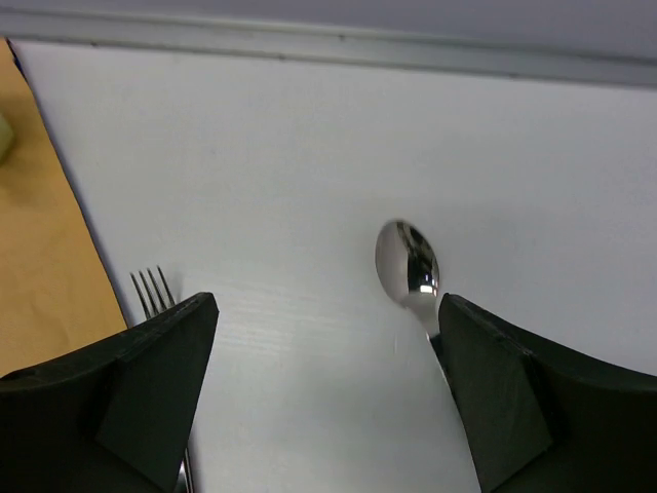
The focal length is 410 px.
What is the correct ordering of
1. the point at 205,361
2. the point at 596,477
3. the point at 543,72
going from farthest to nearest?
1. the point at 543,72
2. the point at 205,361
3. the point at 596,477

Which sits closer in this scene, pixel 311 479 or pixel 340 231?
pixel 311 479

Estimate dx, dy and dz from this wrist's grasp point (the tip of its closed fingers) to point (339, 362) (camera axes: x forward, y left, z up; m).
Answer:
(0.141, -0.010, -0.063)

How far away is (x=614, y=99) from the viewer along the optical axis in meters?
0.34

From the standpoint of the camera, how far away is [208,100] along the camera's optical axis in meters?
0.37

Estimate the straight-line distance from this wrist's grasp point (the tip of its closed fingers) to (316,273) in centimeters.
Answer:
16.3

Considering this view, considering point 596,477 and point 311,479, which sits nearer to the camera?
point 596,477

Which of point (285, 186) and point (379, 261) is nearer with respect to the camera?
point (379, 261)

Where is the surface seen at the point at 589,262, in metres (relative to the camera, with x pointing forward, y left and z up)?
(0.301, -0.199, -0.013)

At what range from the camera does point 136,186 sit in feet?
1.14

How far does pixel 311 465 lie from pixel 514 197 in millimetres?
251

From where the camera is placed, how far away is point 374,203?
326mm

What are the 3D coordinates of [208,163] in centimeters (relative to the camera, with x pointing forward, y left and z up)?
(35.0, 10.0, 7.0)

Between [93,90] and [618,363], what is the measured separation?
497 millimetres

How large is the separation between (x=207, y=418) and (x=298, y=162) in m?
0.21

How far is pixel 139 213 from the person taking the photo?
340mm

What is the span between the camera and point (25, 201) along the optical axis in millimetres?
348

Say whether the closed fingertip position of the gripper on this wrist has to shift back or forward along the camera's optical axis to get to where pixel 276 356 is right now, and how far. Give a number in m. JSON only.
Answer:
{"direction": "forward", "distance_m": 0.145}

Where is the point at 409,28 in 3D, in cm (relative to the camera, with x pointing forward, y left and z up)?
(32.0, -6.7, 17.3)

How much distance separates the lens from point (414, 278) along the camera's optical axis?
28.1cm

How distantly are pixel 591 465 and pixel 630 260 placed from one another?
303 millimetres

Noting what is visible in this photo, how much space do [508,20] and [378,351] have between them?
0.26 m

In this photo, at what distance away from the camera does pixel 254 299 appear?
309mm

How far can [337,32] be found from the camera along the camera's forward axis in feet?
1.11

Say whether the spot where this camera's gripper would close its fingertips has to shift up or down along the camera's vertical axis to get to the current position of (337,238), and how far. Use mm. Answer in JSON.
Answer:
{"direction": "up", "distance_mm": 26}

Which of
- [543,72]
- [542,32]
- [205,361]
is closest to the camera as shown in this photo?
[205,361]

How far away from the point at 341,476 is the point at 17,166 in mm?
372
